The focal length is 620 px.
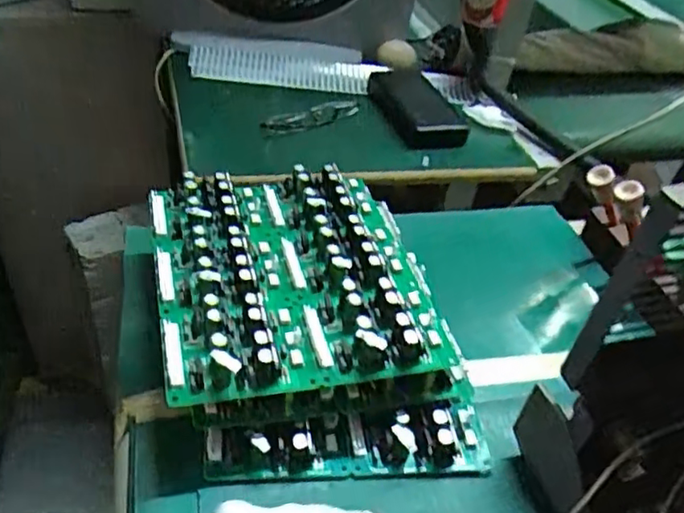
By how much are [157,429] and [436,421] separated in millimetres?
176

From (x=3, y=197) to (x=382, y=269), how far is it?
2.732ft

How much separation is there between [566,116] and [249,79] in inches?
18.37

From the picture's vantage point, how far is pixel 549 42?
0.931 meters

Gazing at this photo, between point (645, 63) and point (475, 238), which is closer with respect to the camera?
point (475, 238)

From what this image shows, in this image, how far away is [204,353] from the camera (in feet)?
1.178

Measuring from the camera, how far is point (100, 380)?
1118mm

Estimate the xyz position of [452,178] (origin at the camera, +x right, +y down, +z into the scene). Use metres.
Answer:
(0.121, -0.085, 0.703)

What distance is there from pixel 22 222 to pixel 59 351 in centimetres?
26.3

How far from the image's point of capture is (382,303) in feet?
1.297

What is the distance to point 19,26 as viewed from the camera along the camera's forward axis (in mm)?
740

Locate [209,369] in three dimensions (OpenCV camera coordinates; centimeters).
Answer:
(-7.7, 6.6, 35.3)

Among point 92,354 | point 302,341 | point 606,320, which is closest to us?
point 606,320

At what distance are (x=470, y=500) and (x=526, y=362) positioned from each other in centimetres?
12.5

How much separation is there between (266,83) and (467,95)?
0.922 feet

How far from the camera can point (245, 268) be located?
400 millimetres

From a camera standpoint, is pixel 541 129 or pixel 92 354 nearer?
pixel 541 129

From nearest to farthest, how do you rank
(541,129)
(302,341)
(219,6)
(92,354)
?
(302,341)
(219,6)
(541,129)
(92,354)

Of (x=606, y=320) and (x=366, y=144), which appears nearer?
(x=606, y=320)

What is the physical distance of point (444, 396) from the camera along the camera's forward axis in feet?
1.301

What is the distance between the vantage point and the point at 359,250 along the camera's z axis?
1.425 feet

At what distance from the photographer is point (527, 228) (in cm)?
56.5

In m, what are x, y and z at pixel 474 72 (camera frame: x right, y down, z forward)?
(0.176, -0.246, 0.862)
